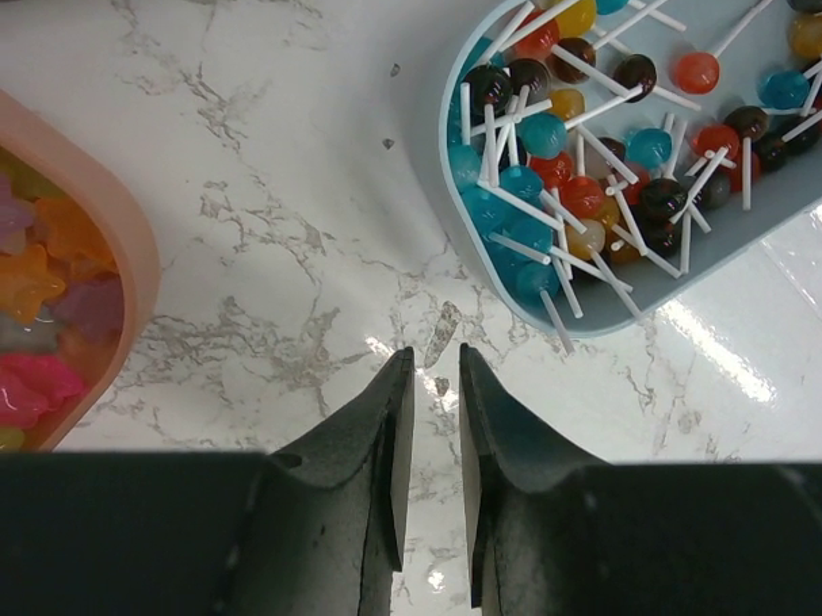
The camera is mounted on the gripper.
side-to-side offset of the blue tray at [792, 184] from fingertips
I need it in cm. 13.0 right
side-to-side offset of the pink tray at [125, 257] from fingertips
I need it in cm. 7.2 left
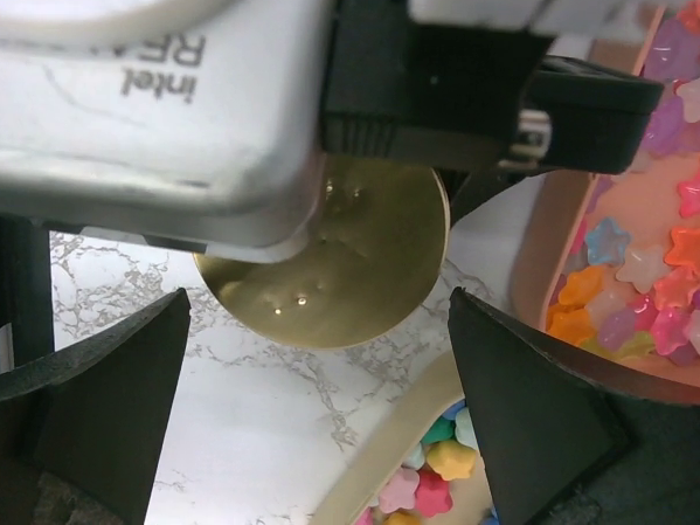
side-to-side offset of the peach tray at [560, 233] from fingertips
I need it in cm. 9.0 right
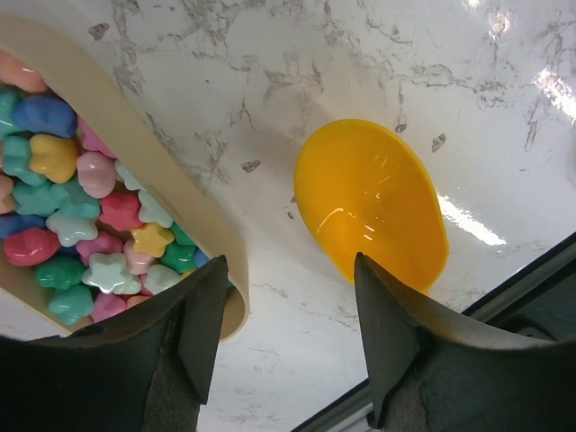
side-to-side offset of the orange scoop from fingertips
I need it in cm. 4.5 right
